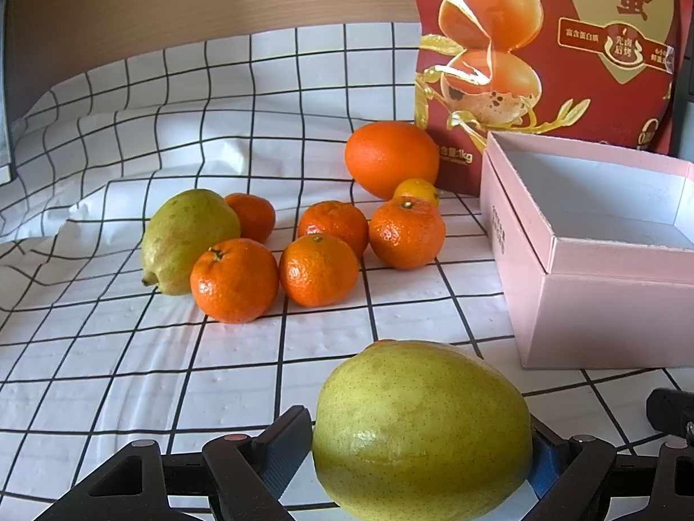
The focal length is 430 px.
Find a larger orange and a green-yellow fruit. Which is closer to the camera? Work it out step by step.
Larger orange: pixel (384, 152), depth ≈ 31.8 cm
Green-yellow fruit: pixel (422, 433), depth ≈ 9.7 cm
Compare the depths: 9.7 < 31.8
Answer: green-yellow fruit
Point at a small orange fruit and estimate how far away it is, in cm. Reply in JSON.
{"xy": [234, 278], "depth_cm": 19.8}
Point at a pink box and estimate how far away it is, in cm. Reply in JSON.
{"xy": [618, 249], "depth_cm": 15.8}
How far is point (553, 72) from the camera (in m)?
0.288
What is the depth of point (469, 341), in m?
0.208
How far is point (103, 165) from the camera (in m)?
0.319
